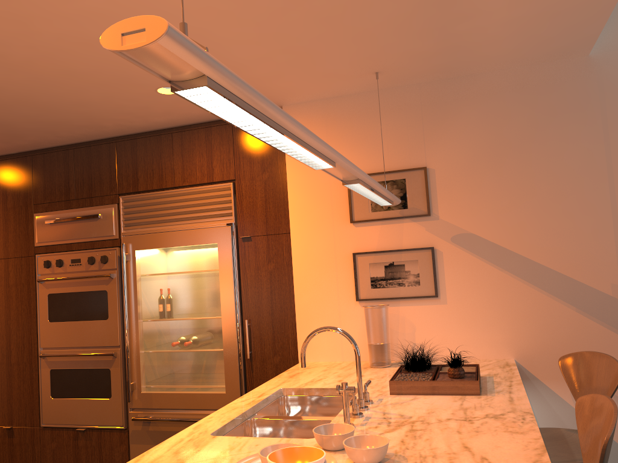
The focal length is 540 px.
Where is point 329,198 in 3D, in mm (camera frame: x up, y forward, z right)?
(210, 3413, 133)

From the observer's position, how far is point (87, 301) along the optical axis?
3970mm

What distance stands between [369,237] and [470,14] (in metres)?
1.41

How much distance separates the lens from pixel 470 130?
10.4 feet

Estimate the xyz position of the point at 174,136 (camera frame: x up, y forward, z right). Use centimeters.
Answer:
(68, 383, -96)

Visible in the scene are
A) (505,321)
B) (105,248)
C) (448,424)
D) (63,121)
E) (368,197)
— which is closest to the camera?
(448,424)

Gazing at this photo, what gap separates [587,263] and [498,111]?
39.1 inches

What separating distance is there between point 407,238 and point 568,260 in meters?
0.90

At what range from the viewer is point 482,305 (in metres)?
3.10

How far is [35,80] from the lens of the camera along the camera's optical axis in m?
2.83

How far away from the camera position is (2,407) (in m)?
4.17

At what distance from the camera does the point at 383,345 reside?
9.96ft

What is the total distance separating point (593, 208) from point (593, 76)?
2.43ft

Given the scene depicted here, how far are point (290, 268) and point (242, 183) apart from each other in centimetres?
67

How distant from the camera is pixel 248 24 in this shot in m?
2.36

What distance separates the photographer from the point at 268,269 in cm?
356

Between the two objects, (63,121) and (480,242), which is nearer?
(480,242)

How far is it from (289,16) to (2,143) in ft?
9.13

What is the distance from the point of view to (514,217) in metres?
3.08

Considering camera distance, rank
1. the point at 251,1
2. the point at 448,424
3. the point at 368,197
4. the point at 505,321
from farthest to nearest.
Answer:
the point at 505,321, the point at 368,197, the point at 251,1, the point at 448,424

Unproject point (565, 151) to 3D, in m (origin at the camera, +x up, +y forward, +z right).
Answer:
(0.45, 3.01, 1.44)

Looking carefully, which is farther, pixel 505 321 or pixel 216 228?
pixel 216 228

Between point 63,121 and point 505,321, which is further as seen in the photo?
point 63,121
